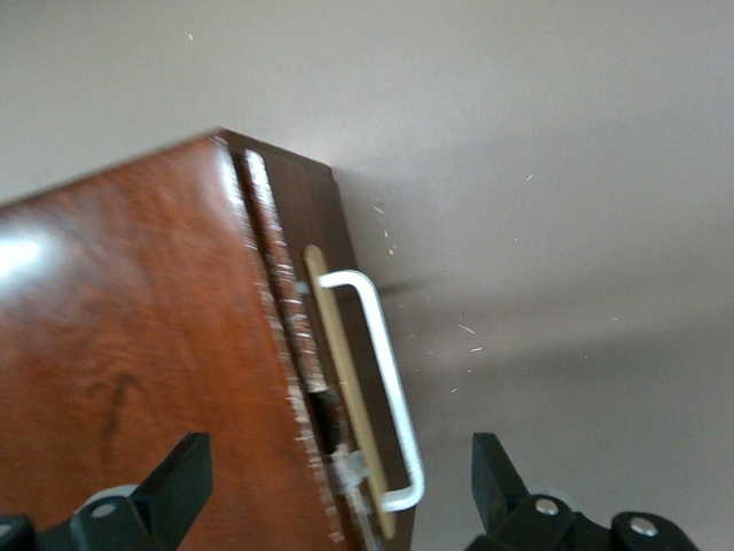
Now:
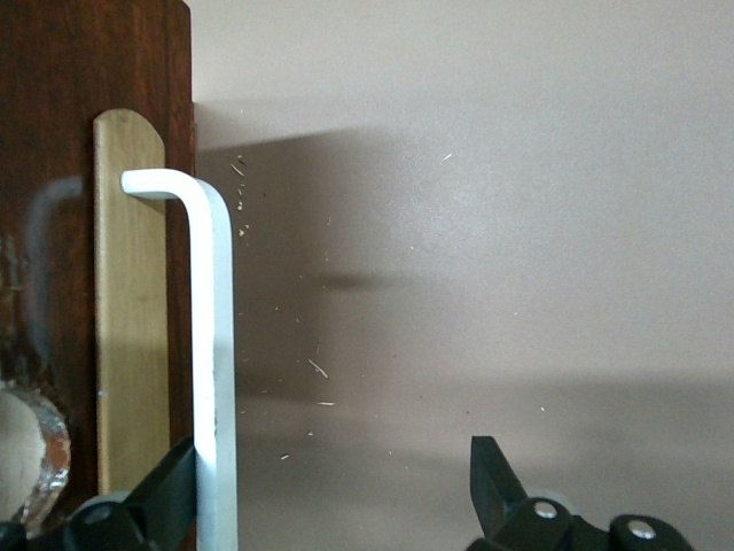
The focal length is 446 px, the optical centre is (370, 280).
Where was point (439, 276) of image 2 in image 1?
[537, 252]
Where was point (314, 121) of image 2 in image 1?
[429, 166]
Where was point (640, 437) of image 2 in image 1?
[674, 319]
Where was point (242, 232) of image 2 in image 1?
[391, 251]
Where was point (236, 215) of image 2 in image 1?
[385, 240]
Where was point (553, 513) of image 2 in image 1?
on the gripper
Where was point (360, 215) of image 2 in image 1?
[475, 224]
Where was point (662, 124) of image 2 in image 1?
[657, 135]
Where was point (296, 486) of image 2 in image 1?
[466, 406]
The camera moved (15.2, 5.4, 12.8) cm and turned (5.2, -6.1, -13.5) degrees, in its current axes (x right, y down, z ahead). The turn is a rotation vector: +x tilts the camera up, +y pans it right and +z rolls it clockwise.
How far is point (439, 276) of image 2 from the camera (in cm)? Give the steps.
Match in image 1: (537, 252)
Lens distortion: small
With the camera's turn undone = (537, 252) rotated by (-5.2, 6.1, 13.5) degrees = (591, 339)
Parallax in x = 591 - 439 = 152 px
Pixels from centre = 591 - 370 = 221 px
Depth = (focal length · move right - pixels from centre · move ahead) / parallax = (446 · 15.2 - 221 · 12.8) / 152 = (6779.2 - 2828.8) / 152 = 3950.4 / 152 = 26.0 cm
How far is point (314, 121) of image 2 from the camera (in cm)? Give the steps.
Match in image 1: (429, 166)
Lens distortion: small
With the camera's turn undone = (429, 166) rotated by (-5.2, 6.1, 13.5) degrees = (497, 228)
Parallax in x = 497 - 314 = 183 px
Pixels from centre = 497 - 370 = 127 px
Depth = (focal length · move right - pixels from centre · move ahead) / parallax = (446 · 15.2 - 127 · 12.8) / 183 = (6779.2 - 1625.6) / 183 = 5153.6 / 183 = 28.2 cm
